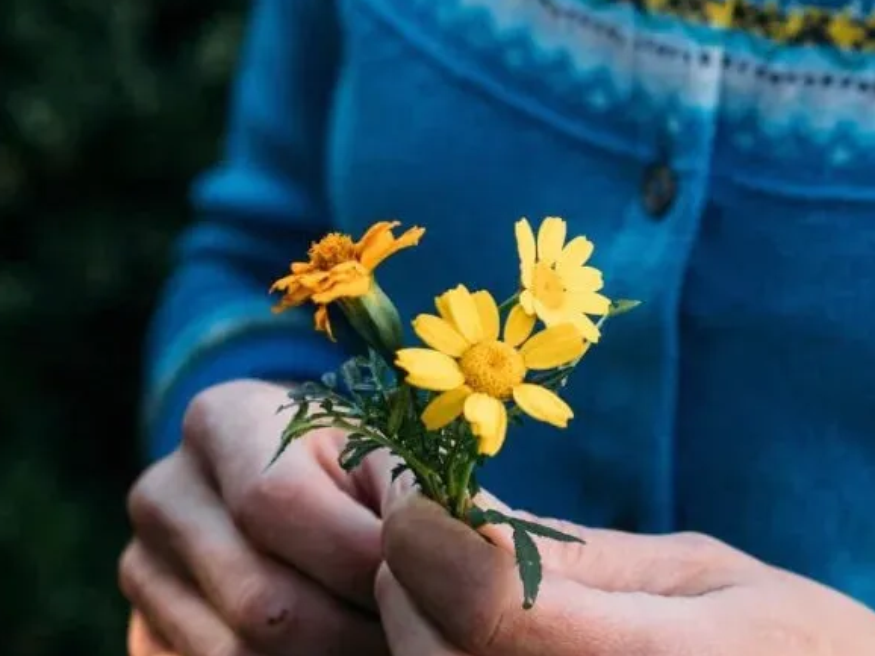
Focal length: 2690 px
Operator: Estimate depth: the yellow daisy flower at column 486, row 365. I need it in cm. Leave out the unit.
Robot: 54.1
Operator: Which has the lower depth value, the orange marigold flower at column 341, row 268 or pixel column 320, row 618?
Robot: orange marigold flower at column 341, row 268
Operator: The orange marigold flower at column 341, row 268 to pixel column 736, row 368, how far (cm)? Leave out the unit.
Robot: 17.1
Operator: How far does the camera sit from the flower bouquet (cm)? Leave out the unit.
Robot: 53.7
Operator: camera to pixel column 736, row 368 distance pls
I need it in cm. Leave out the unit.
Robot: 70.3
